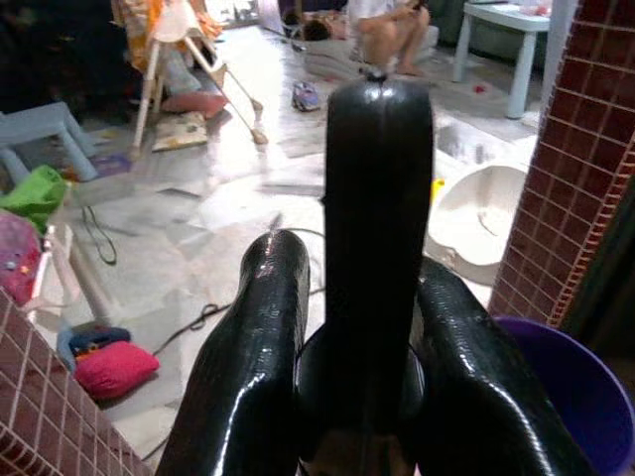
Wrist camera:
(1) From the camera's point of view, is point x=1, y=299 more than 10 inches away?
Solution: yes
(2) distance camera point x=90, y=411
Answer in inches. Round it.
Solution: about 24 inches
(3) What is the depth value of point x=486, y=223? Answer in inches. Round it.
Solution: about 49 inches
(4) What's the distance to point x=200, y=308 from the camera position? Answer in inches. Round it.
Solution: about 45 inches
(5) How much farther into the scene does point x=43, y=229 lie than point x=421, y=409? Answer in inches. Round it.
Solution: about 30 inches
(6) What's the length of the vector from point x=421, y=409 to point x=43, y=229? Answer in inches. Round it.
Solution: about 38 inches
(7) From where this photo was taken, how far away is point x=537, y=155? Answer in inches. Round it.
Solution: about 30 inches
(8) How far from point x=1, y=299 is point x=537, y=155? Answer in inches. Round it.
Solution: about 34 inches
